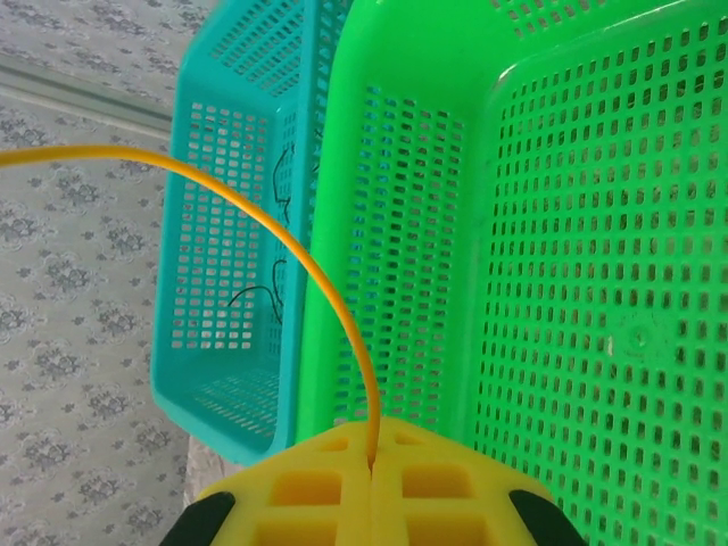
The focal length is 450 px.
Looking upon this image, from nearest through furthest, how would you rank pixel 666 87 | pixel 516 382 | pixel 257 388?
pixel 666 87 → pixel 516 382 → pixel 257 388

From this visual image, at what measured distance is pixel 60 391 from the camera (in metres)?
0.580

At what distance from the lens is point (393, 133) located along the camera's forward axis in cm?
24.9

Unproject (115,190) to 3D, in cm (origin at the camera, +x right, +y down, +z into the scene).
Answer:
(-35.3, -11.7, 62.2)

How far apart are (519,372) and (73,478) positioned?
62.8 cm

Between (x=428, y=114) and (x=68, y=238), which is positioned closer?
(x=428, y=114)

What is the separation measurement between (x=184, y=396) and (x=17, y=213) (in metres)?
0.369

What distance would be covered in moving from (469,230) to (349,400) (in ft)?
0.401

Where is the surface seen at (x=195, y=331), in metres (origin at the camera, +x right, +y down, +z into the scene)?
(-0.171, 0.058, 0.445)

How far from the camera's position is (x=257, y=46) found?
0.405 metres

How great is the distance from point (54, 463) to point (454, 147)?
2.103 feet

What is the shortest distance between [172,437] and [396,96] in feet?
2.072

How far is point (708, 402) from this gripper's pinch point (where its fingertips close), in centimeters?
16.3

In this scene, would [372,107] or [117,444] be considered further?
[117,444]

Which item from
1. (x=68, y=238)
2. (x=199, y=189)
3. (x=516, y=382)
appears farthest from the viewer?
(x=68, y=238)

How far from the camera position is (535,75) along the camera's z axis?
250 millimetres

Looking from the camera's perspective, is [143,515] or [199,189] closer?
[199,189]

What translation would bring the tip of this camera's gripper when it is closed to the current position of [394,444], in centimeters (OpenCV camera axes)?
(0.4, -0.5, -1.5)

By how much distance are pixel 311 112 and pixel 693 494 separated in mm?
253

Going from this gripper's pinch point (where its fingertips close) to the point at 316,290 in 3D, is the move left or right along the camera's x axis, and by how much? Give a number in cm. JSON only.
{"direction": "left", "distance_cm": 2.7}

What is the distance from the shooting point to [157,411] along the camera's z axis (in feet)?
2.157

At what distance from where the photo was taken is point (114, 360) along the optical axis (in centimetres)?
62.1

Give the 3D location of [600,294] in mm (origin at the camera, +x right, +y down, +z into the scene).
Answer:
(114, 10, 214)

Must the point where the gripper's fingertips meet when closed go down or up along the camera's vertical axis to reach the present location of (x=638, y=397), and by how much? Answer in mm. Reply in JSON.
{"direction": "down", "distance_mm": 20}

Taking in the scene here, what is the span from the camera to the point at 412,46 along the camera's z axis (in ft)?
0.787

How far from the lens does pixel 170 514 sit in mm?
669

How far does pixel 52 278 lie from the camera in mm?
575
